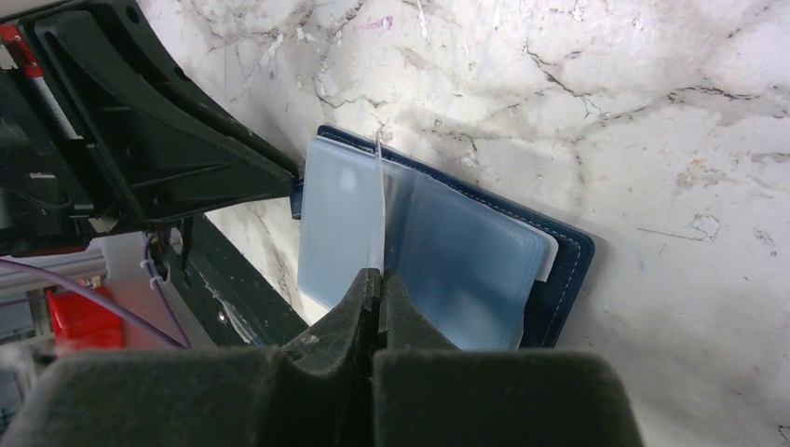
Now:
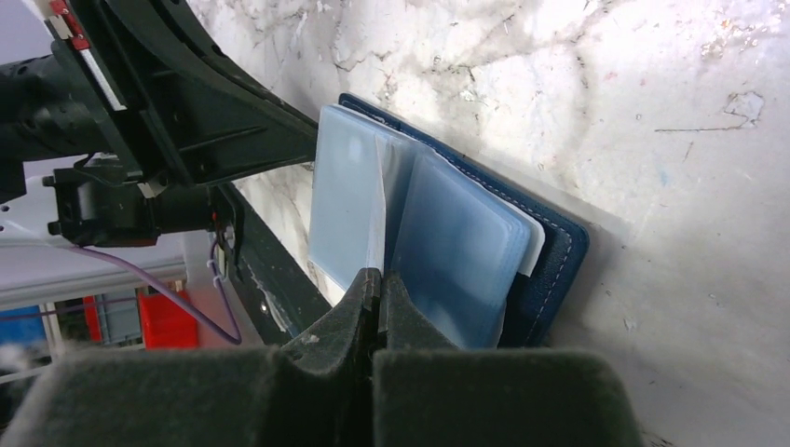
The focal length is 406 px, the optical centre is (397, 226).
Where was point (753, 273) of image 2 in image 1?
[702, 343]
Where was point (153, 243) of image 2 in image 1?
[82, 249]
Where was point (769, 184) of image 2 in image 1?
[718, 284]
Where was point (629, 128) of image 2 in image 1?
[616, 222]
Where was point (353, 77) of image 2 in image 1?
[340, 115]
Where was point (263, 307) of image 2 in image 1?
[220, 317]
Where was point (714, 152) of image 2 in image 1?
[681, 253]
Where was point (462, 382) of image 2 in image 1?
on the gripper
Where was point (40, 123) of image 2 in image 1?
out of view
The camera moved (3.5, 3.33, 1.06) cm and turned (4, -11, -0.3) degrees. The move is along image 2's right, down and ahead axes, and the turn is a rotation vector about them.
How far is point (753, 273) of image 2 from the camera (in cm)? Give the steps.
Match in image 1: (702, 343)
Lens distortion: small
Without the rotation = (702, 343) rotated by (-4, 11, 0.3) degrees = (857, 403)
Shift in y = 403 - 273 = 130 px
Pixels from centre = 403 - 226 = 177 px
Depth = (focal length * move down - pixels from centre * move ahead) / shift = (406 * 3.33 - 177 * 1.06) / 130 = (1351.98 - 187.62) / 130 = 1164.36 / 130 = 9.0 cm
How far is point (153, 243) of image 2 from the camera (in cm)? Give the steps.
Match in image 1: (82, 249)
Lens distortion: small
Without the rotation = (82, 249) rotated by (-4, 11, 0.3) degrees = (190, 272)
Shift in x = 190 - 153 = 37 px
Pixels from centre = 190 - 397 = -207 px
Depth = (focal length * move right - pixels from centre * move ahead) / shift = (406 * 3.5 - (-207) * 1.06) / 37 = (1421 - (-219.42)) / 37 = 1640.42 / 37 = 44.3 cm
